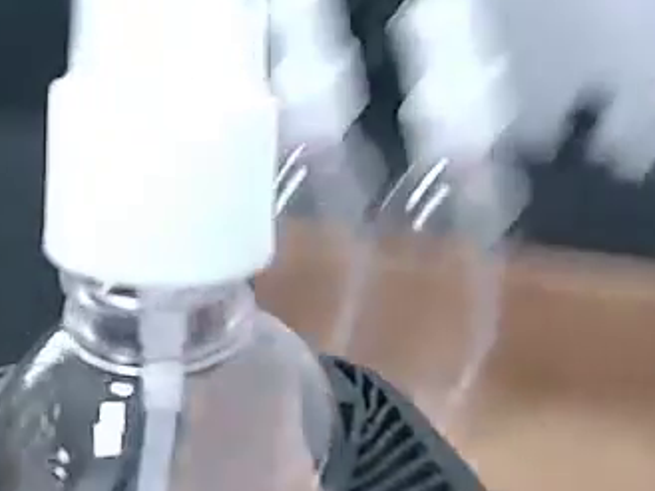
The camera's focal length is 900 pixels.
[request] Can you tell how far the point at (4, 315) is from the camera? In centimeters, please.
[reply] 35.2
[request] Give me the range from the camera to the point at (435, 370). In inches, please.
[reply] 13.3
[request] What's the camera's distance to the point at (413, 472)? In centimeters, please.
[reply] 10.3
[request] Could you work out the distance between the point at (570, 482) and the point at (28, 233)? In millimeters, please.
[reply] 250
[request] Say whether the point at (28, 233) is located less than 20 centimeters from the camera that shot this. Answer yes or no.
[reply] no
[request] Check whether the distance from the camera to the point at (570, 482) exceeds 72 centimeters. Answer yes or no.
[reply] no
